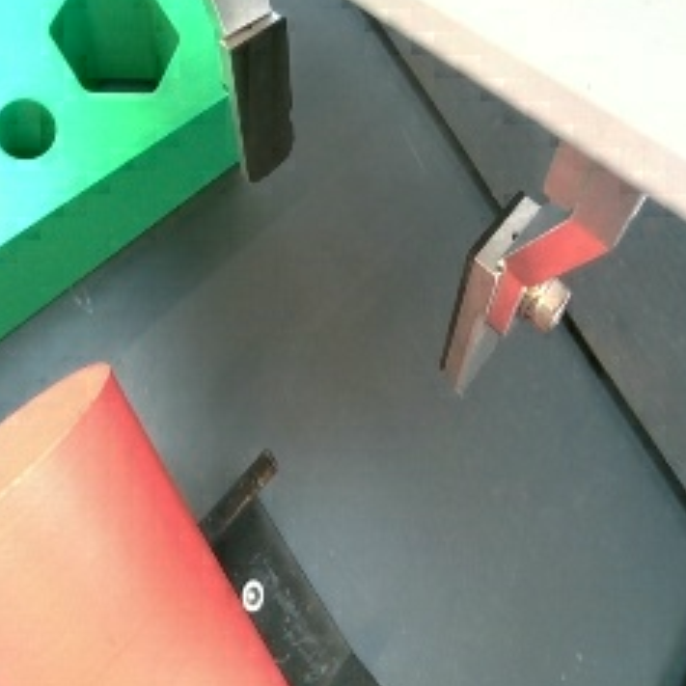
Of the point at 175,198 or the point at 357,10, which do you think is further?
the point at 357,10

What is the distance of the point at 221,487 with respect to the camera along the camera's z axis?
21.2cm

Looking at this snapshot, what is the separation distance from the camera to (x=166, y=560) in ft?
0.365

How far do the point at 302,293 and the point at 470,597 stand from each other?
0.149 meters

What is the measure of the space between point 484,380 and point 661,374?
113mm

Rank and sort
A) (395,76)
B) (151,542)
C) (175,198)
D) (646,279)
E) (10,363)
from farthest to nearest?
(395,76) > (646,279) > (175,198) > (10,363) > (151,542)

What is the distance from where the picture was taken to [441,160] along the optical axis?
302 mm

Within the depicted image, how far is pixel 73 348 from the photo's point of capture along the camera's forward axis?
0.678 feet

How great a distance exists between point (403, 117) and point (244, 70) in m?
0.186

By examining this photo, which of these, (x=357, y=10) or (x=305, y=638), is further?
(x=357, y=10)

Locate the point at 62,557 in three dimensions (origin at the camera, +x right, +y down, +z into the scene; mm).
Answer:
(-59, 34, 93)

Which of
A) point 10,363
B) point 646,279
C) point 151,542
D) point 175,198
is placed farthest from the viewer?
point 646,279

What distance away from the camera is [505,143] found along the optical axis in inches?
11.44

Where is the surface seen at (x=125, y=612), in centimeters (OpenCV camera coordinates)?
(-5.0, 4.7, 10.4)

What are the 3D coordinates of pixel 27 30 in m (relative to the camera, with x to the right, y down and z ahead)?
(-0.133, -0.099, 0.184)

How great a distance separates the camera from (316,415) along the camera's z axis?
23.5 centimetres

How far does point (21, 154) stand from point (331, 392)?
16.4cm

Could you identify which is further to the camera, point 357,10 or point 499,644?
point 357,10

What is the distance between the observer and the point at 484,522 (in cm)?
24.9

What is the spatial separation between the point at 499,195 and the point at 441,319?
0.080 m

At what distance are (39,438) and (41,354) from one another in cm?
12.9

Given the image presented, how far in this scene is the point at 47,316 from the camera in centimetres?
20.6

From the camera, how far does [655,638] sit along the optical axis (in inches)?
10.41
